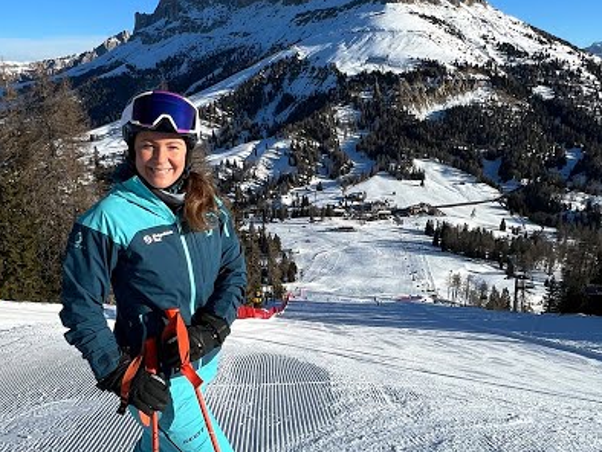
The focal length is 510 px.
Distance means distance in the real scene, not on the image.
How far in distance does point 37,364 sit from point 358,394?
3288 mm

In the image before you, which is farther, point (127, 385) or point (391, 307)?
point (391, 307)

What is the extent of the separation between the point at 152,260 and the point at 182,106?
0.73 metres

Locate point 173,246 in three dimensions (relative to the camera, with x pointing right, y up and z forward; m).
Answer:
(-0.56, -0.09, 2.23)

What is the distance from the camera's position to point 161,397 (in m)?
2.19

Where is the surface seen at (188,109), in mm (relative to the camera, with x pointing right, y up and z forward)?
(-534, 555, 2362)

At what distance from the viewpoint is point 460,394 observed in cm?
495

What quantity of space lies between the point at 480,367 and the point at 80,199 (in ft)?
50.4

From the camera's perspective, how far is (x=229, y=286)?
2.49 meters

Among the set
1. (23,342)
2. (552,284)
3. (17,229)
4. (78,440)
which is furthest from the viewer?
(552,284)

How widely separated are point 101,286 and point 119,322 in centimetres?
23

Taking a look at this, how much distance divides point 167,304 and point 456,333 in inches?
386

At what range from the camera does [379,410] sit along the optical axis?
4256 mm

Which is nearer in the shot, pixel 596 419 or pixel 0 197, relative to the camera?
pixel 596 419

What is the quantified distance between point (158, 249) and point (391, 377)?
394 cm

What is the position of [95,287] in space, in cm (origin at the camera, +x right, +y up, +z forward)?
(-86, -26, 214)

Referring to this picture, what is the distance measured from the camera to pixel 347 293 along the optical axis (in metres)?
79.7

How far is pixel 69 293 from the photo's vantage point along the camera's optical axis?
2082 mm

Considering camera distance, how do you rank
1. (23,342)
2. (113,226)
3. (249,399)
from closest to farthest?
(113,226), (249,399), (23,342)

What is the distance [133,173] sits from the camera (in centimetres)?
233

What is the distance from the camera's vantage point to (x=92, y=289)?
84.0 inches

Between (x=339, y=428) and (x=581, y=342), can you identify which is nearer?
(x=339, y=428)

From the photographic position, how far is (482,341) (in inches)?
390
